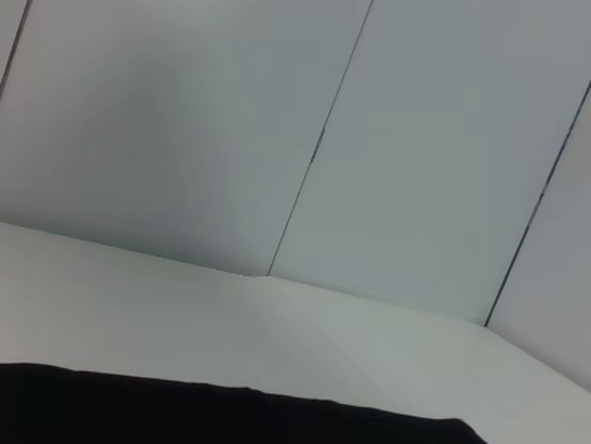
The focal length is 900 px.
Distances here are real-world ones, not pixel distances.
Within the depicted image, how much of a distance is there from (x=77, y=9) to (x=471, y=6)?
506mm

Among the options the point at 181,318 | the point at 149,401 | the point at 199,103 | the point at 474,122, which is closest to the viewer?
the point at 149,401

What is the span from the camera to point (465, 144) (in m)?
1.227

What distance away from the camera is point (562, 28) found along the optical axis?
123.9cm

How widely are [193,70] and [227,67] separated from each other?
42mm

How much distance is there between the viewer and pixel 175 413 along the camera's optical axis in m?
0.633

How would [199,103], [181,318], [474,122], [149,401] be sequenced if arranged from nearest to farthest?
[149,401] < [181,318] < [199,103] < [474,122]

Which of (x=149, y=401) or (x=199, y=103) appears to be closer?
(x=149, y=401)

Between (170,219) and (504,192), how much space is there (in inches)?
19.79

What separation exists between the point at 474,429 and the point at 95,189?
18.54 inches

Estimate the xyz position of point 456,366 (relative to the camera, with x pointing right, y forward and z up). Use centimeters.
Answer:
(18.8, 106.8, -16.8)

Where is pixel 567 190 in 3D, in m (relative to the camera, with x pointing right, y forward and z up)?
(0.382, 1.293, 0.044)

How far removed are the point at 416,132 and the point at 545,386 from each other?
1.166ft

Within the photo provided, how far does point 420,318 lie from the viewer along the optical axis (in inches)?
48.90

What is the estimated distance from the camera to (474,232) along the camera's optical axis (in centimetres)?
128.9

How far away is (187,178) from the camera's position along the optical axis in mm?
1044

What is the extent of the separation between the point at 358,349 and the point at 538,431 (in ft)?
0.645

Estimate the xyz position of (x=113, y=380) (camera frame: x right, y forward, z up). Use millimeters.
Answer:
(-129, 640, -113)

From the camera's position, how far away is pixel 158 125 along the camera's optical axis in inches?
39.57

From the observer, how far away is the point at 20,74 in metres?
0.915

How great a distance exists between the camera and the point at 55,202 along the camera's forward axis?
38.45 inches

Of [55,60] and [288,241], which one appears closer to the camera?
[55,60]

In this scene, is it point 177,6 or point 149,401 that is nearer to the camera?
point 149,401
